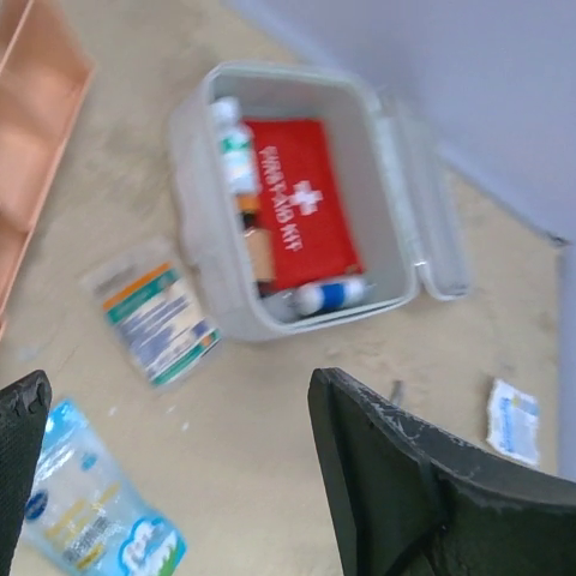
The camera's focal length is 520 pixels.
Horizontal alignment with the crinkly blue plastic pack requires moving which way, left or right? Answer in JSON. Answer: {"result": "left"}
Determine the axial distance between the fingertips and the crinkly blue plastic pack. Measure in meters. Answer in JSON. Answer: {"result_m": 0.052}
